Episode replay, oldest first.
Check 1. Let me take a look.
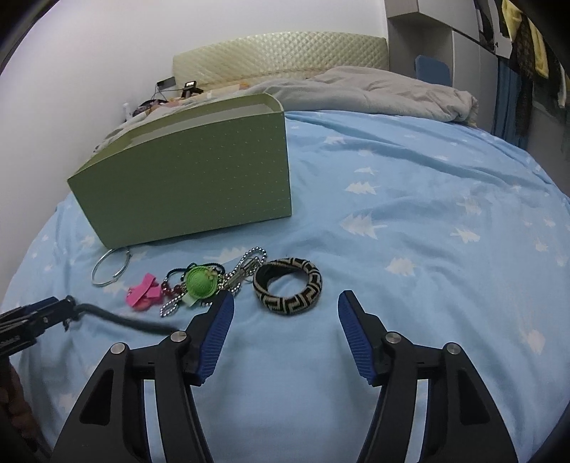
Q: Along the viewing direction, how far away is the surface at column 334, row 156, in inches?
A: 12.6
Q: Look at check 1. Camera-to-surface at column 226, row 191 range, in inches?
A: 7.6
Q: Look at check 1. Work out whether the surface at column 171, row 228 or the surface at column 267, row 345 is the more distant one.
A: surface at column 171, row 228
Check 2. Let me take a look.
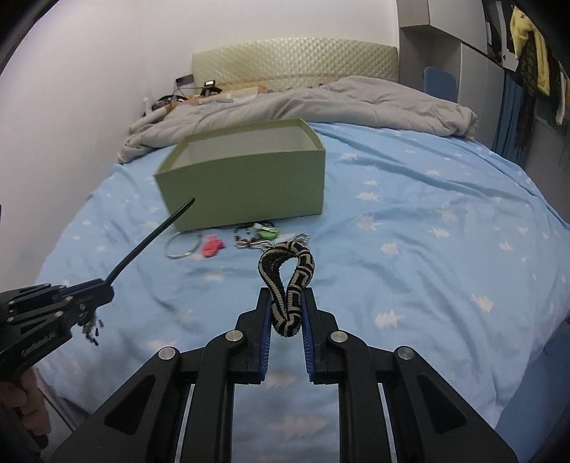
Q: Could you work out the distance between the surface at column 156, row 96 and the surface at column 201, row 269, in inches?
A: 80.7
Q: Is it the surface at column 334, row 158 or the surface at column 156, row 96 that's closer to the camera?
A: surface at column 334, row 158
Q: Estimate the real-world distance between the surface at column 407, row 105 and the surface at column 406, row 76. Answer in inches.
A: 45.7
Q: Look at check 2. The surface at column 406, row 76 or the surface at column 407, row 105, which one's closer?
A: surface at column 407, row 105
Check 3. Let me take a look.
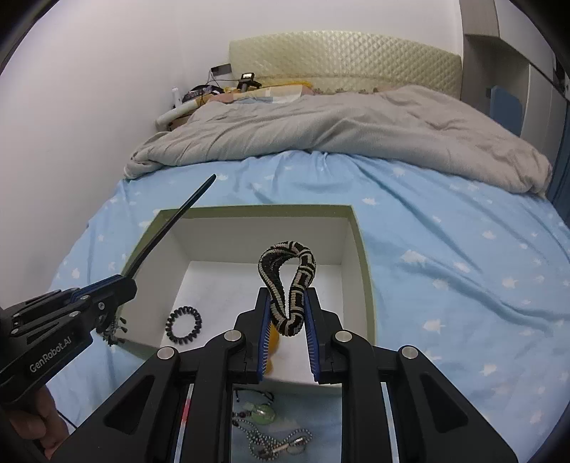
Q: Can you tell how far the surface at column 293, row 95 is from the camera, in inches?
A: 40.7
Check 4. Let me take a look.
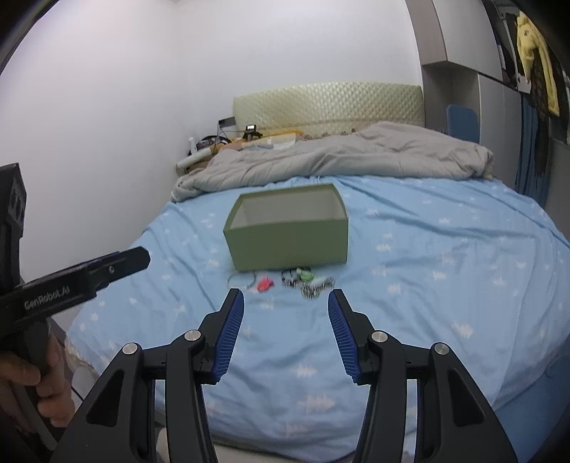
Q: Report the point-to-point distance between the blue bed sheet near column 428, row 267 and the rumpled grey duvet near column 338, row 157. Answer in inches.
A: 23.3
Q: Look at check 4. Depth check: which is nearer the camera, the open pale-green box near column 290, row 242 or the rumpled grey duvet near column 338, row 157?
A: open pale-green box
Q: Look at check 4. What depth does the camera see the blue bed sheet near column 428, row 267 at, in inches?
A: 14.6
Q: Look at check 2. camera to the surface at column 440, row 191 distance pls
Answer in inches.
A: 14.2
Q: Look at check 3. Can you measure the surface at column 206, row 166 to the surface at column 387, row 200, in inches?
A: 18.6
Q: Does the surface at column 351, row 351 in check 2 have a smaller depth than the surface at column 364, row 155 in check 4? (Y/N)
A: Y.
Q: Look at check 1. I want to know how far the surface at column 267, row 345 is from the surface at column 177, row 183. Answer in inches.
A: 6.0
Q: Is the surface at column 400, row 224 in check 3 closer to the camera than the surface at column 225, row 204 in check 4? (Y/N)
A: Y.
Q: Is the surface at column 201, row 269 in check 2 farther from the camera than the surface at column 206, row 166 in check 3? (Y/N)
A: N.
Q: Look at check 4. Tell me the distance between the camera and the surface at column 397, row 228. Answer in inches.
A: 19.6
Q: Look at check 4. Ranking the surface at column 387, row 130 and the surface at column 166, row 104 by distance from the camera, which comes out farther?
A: surface at column 166, row 104
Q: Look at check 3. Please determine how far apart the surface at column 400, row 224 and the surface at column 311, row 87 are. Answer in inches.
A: 52.9
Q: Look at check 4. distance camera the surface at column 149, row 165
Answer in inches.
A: 49.4
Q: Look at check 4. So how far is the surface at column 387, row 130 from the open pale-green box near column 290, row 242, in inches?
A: 46.5
